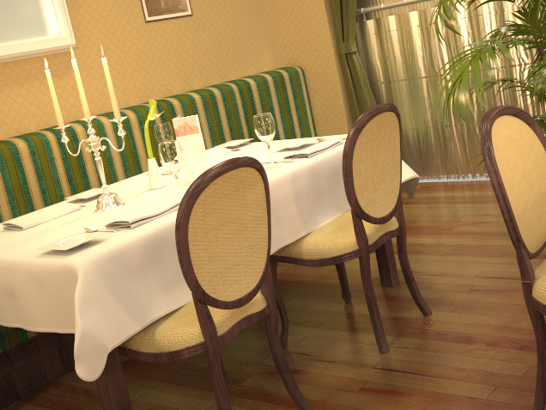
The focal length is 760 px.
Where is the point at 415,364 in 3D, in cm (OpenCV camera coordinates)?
(53, 60, 287)

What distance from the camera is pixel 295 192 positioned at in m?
3.06

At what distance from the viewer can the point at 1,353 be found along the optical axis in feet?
10.7

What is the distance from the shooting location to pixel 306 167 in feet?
10.3

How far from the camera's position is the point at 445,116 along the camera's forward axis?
5.45 metres

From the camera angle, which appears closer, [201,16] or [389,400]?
[389,400]

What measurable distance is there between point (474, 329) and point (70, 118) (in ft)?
8.71

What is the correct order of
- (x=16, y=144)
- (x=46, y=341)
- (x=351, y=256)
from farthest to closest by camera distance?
(x=16, y=144), (x=46, y=341), (x=351, y=256)

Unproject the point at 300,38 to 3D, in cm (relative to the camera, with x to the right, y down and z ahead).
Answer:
(22, -129, 583)

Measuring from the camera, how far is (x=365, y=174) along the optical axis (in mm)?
2933

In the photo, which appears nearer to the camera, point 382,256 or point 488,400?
point 488,400

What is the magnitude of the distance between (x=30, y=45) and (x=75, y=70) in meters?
1.46

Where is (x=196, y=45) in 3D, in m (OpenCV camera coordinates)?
(-0.53, -1.11, 5.25)

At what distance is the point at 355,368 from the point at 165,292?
2.84 ft

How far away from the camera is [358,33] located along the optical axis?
5.71 m

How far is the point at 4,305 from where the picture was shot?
2.62 meters

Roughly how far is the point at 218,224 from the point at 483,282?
1652mm

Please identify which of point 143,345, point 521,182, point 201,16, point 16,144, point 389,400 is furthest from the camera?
point 201,16

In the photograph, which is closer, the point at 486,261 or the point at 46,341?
the point at 46,341

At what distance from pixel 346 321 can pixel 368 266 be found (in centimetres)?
50

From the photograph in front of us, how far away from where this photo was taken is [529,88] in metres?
3.94

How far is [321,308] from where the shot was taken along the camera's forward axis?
3.62 metres

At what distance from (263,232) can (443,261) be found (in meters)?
1.64
